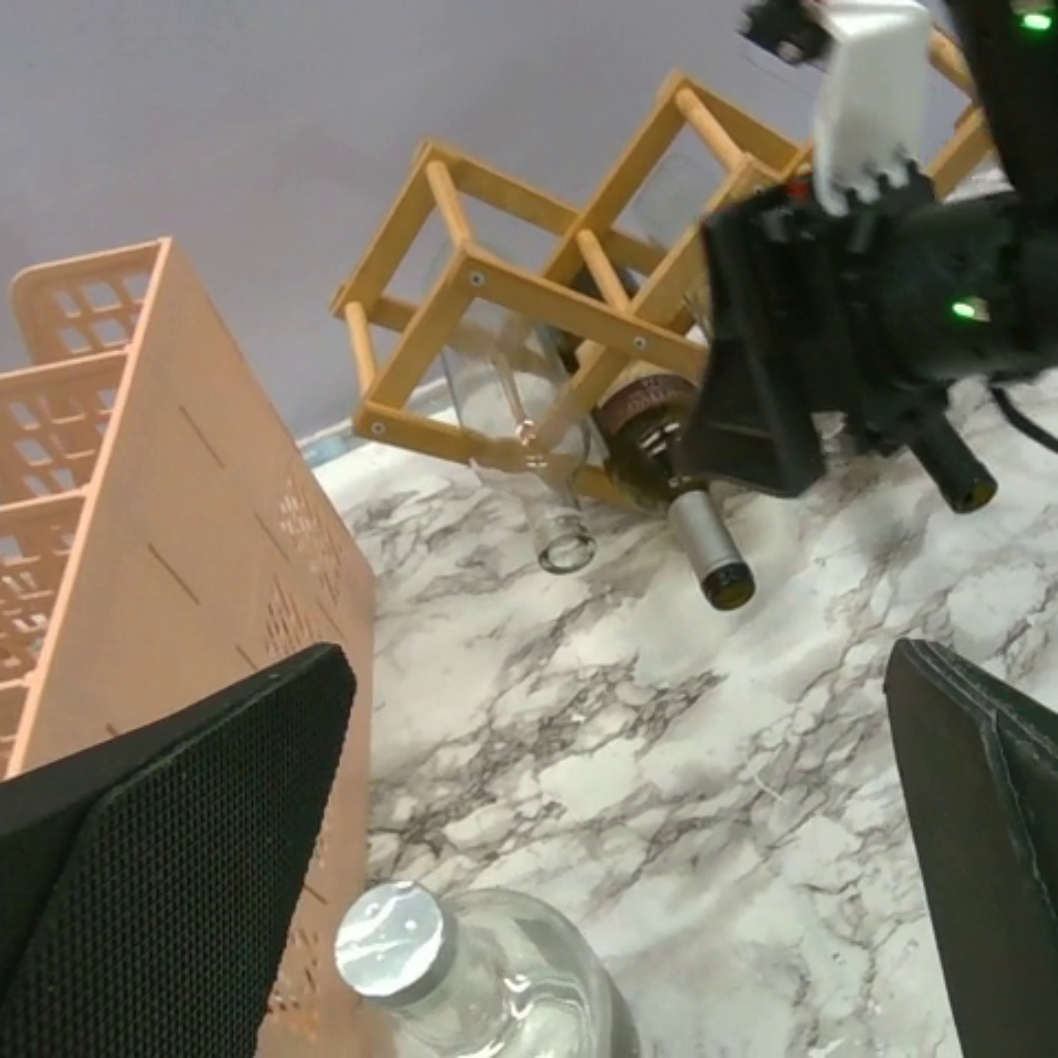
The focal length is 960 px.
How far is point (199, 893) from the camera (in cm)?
9.9
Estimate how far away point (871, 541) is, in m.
0.626
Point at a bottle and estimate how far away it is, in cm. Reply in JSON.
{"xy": [477, 968], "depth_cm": 29.9}
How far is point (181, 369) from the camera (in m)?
0.430
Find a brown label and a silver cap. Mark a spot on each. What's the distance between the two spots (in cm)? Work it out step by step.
Brown label: pixel (651, 391), depth ≈ 56.9 cm
Silver cap: pixel (397, 924), depth ≈ 27.5 cm
Difference across the image ≈ 21.2 cm
Depth difference = 56.9 - 27.5 = 29.4 cm
Distance = √(difference across the image² + depth difference²) = √(21.2² + 29.4²) = 36.2 cm
